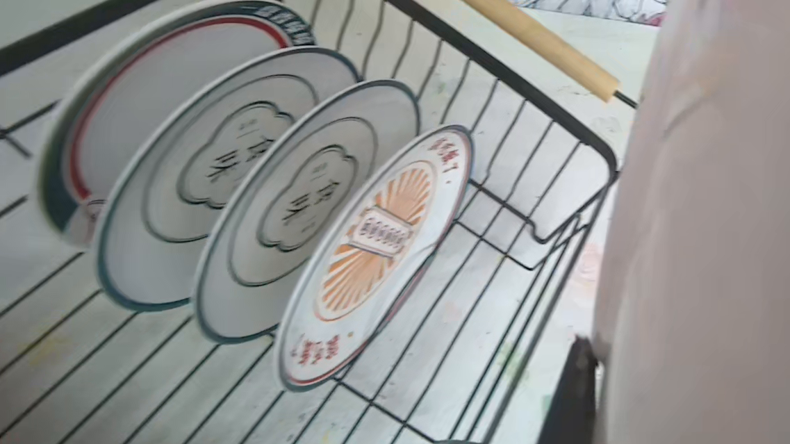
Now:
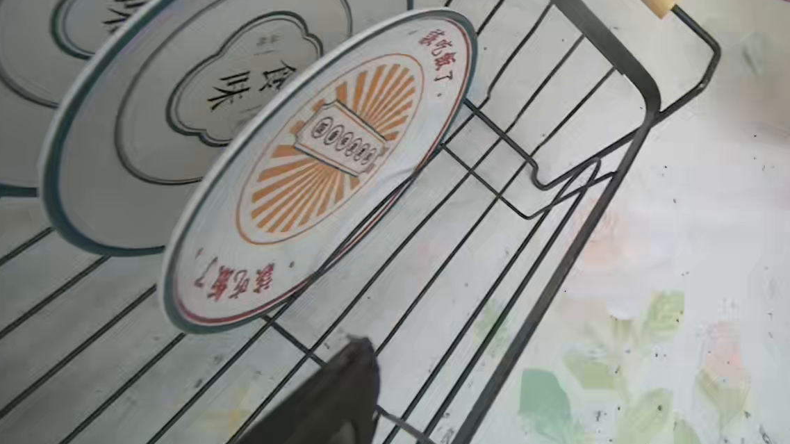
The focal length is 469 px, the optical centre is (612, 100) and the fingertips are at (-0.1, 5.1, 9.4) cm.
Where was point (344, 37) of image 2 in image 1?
[372, 151]
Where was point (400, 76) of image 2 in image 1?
[418, 176]
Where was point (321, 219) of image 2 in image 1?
[369, 295]
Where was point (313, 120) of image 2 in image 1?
[361, 222]
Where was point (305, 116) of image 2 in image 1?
[356, 221]
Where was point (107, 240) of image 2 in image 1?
[227, 331]
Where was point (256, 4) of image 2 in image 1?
[313, 146]
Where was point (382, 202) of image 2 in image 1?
[413, 274]
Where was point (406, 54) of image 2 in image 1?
[421, 160]
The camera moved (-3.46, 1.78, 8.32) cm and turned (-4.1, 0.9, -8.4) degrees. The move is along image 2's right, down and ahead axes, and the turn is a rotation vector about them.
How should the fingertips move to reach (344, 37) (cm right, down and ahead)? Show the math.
Same point in image 1: (372, 151)
Lens distortion: small, but non-square pixels can throw off triangulation
Estimated depth ≈ 28.1 cm
Right of the camera ≈ -16.0 cm
Down from the camera ≈ -3.5 cm
Offset = (right, down, depth) - fingertips = (-16.0, -3.5, 28.1) - (-0.1, 5.1, 9.4) = (-15.9, -8.6, 18.7) cm
Is that point where the fingertips would close? no
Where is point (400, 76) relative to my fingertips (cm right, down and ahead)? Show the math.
Same point in image 1: (418, 176)
Lens distortion: small, but non-square pixels can throw off triangulation
Estimated depth ≈ 25.7 cm
Right of the camera = (x - centre x) · depth / focal length = (400 - 612) · 25.7 / 469 = -11.6 cm
Down from the camera = (y - centre y) · depth / focal length = (76 - 100) · 25.7 / 469 = -1.3 cm
Offset = (right, down, depth) - fingertips = (-11.6, -1.3, 25.7) - (-0.1, 5.1, 9.4) = (-11.5, -6.4, 16.3) cm
Is that point where the fingertips would close? no
